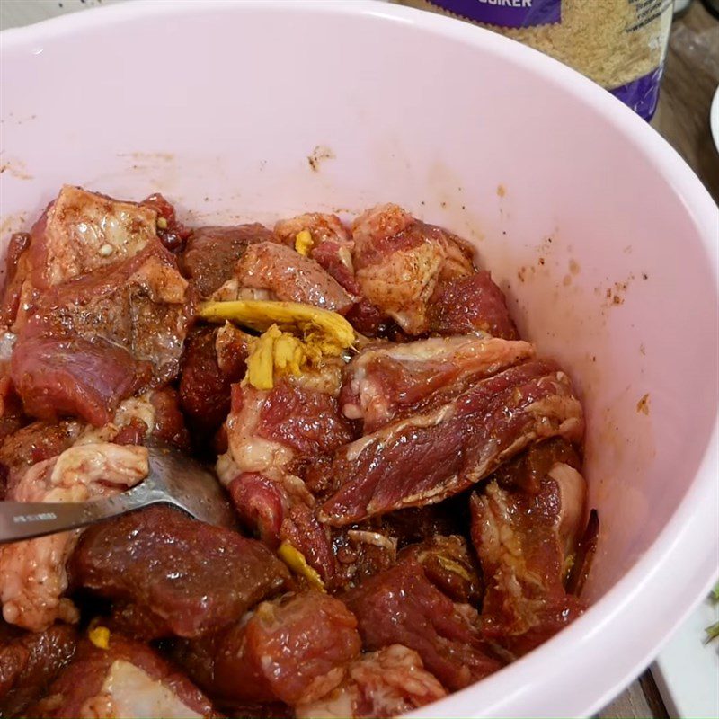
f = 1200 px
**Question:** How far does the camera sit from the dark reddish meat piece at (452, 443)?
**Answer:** 41.7 cm

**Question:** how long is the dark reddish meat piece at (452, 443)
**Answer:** 9.5 cm

